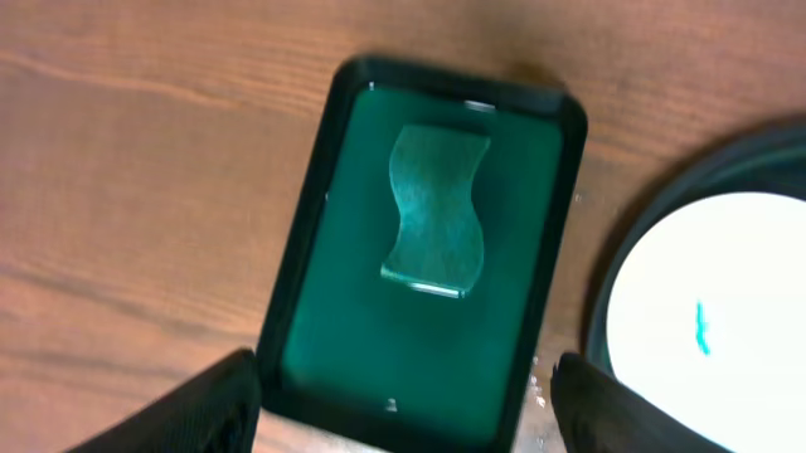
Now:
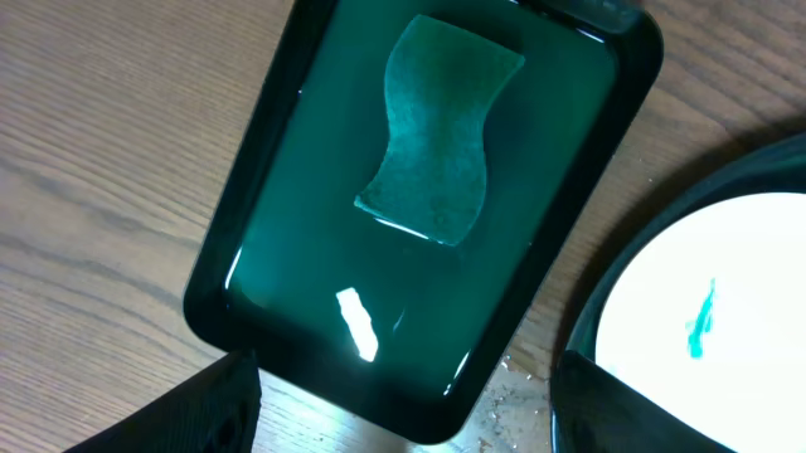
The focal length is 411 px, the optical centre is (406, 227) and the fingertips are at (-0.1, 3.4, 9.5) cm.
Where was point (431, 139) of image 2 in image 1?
[432, 210]
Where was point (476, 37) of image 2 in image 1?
[451, 132]
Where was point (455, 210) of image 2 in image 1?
[462, 262]
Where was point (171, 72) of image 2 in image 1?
[228, 201]
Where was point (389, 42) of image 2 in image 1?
[387, 150]
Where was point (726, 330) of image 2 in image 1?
[724, 327]
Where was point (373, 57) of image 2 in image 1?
[377, 163]
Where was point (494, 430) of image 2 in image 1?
out of view
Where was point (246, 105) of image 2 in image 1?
[286, 216]
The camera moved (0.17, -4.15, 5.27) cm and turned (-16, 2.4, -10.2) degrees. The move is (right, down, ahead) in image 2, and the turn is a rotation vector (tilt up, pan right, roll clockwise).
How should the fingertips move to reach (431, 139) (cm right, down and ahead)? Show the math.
Same point in image 1: (432, 210)
Lens distortion: small
Without the rotation = (432, 210) rotated by (16, -2.4, 10.2) degrees = (429, 95)
Parallax in y = 95 - 139 = -44 px
Pixels from centre = 95 - 227 = -132 px
Depth = (focal length * move down - pixels from centre * move ahead) / parallax = (411 * (-4.15) - (-132) * 5.27) / (-44) = (-1705.65 - (-695.64)) / (-44) = -1010.01 / (-44) = 23.0 cm
Right of the camera = (x - centre x) * depth / focal length = (431 - 406) * 23.0 / 411 = 1.4 cm
Down from the camera = (y - centre y) * depth / focal length = (139 - 227) * 23.0 / 411 = -4.9 cm
Offset = (right, down, depth) - fingertips = (1.4, -4.9, 23.0) - (-0.1, 3.4, 9.5) = (1.5, -8.3, 13.5) cm
Would closing now pinch that exact spot? no
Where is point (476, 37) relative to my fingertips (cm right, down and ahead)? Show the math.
Same point in image 1: (451, 132)
Lens distortion: small
Without the rotation = (451, 132) rotated by (16, -2.4, 10.2) degrees = (466, 10)
Parallax in y = 10 - 37 = -27 px
Pixels from centre = 10 - 227 = -217 px
Depth = (focal length * move down - pixels from centre * move ahead) / parallax = (411 * (-4.15) - (-217) * 5.27) / (-27) = (-1705.65 - (-1143.59)) / (-27) = -562.06 / (-27) = 20.8 cm
Right of the camera = (x - centre x) * depth / focal length = (476 - 406) * 20.8 / 411 = 3.5 cm
Down from the camera = (y - centre y) * depth / focal length = (37 - 227) * 20.8 / 411 = -9.6 cm
Offset = (right, down, depth) - fingertips = (3.5, -9.6, 20.8) - (-0.1, 3.4, 9.5) = (3.6, -13.0, 11.3) cm
Would closing now pinch that exact spot? no
